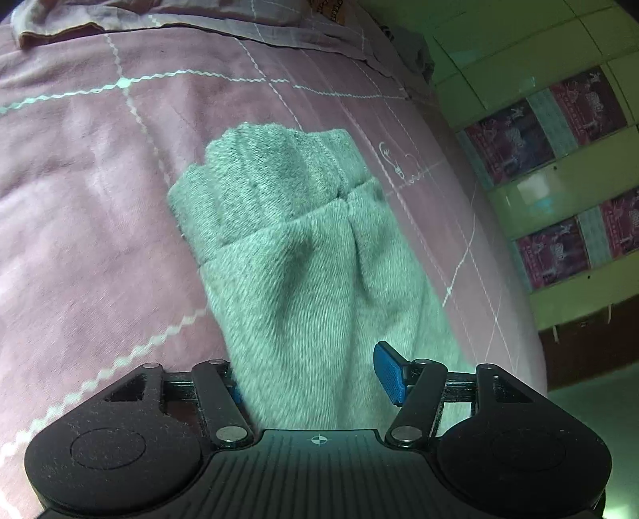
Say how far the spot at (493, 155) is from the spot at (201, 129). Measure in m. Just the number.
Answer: 1.832
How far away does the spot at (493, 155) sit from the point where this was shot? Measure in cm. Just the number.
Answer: 146.0
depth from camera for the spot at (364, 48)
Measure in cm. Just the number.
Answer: 46.2
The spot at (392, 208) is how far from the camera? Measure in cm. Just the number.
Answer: 32.4
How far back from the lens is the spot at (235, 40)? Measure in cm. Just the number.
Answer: 21.1
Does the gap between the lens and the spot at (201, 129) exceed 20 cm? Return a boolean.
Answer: false
